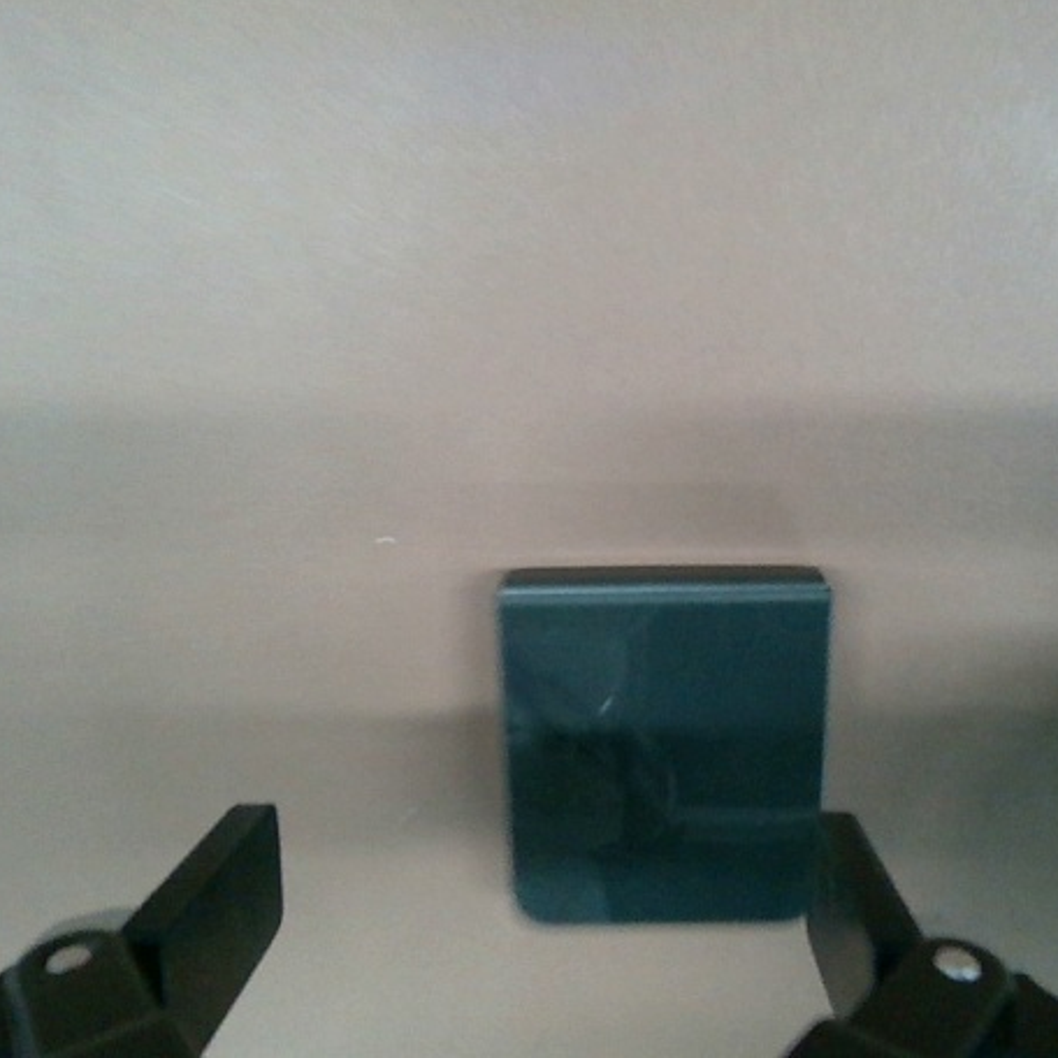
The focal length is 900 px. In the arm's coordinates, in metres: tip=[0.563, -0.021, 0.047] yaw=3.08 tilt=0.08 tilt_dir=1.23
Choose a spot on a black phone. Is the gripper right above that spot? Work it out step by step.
Black phone: pixel (667, 732)
Where the gripper would land: (565, 735)
Offset right in the picture ≈ 0.023 m
Offset up in the picture ≈ 0.000 m
Picture right, in the arm's axes = (cos(yaw), sin(yaw)) = (cos(3.08), sin(3.08)) = (-0.998, 0.062)
Picture up, in the arm's axes = (-sin(yaw), cos(yaw)) = (-0.062, -0.998)
Move = offset right × picture right + offset up × picture up = 0.023 × (-0.998, 0.062) + 0.000 × (-0.062, -0.998) = (-0.023, 0.001) m
Target = tip + move = (0.563, -0.021) + (-0.023, 0.001) = (0.540, -0.020) m
Distance to move = √((-0.023)² + 0.001²) = 0.023 m
Lined up (within 0.02 m)? 0.023 ≥ 0.02, so no
